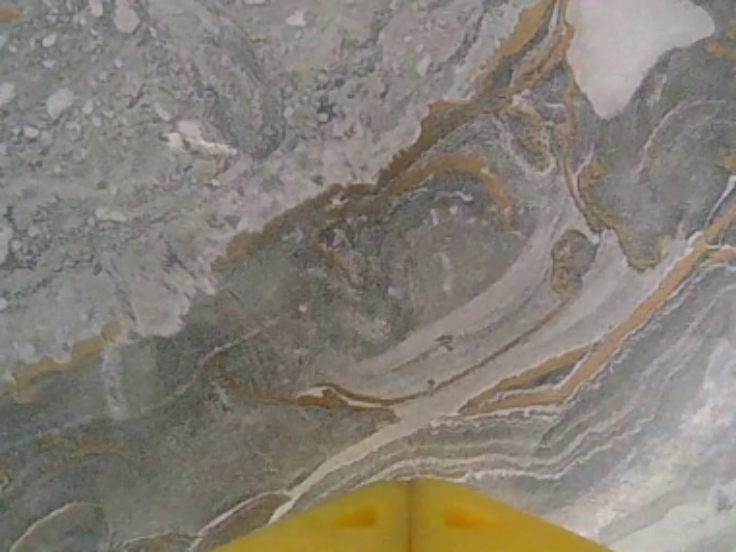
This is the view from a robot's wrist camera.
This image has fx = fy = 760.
please estimate depth for the surface at (190, 240)
[centimeters]
=> 11.3 centimetres
Report the point-to-point distance between the surface at (22, 388) and the surface at (190, 240). [centimeters]
=> 3.4 centimetres
At what distance from the camera does the surface at (638, 228) appear, in centimeters?
=> 11.2 centimetres
How far off is the surface at (22, 388) from whoever took this picture, in centimeters?
=> 11.7 centimetres
So how far away from us is the surface at (501, 155) in this picture, in centimeters?
=> 11.0 centimetres
Could you check if the surface at (45, 404) is closer to the camera than 20 centimetres?
=> yes
